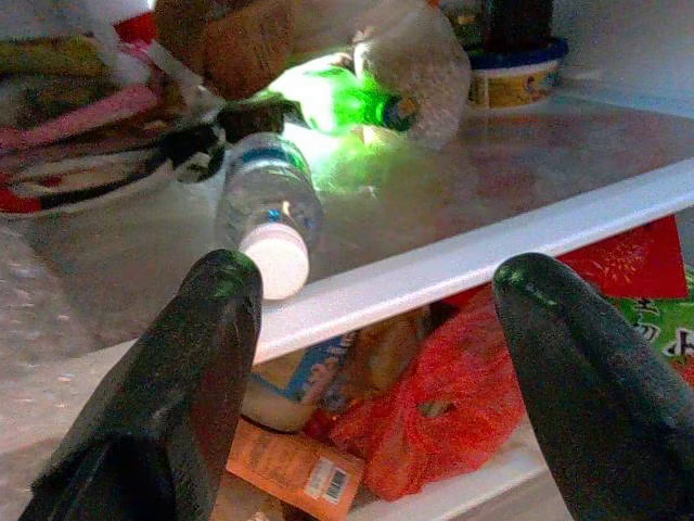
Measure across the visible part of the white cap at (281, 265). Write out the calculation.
Actual size ≈ 3.2 cm
Endpoints: (261, 226), (295, 292)
Size in pixels = √((295 - 261)² + (292 - 226)²) = 74 px
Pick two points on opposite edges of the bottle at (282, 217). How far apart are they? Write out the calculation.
Actual size ≈ 5.0 cm
Endpoints: (217, 209), (320, 222)
Size in pixels = √((320 - 217)² + (222 - 209)²) = 104 px
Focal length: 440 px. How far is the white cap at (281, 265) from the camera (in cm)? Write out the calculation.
Distance = focal length · actual size / size in pixels = 440 · 3.2 / 74 = 19.0 cm
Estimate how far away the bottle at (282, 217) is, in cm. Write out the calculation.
Distance = focal length · actual size / size in pixels = 440 · 5.0 / 104 = 21.2 cm
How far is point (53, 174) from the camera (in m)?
0.331
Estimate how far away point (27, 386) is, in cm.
14.8
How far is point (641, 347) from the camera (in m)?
0.064
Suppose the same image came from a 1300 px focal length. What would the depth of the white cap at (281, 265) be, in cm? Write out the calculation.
Distance = focal length · actual size / size in pixels = 1300 · 3.2 / 74 = 56.2 cm
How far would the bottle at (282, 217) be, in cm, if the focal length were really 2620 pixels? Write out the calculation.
Distance = focal length · actual size / size in pixels = 2620 · 5.0 / 104 = 126.0 cm
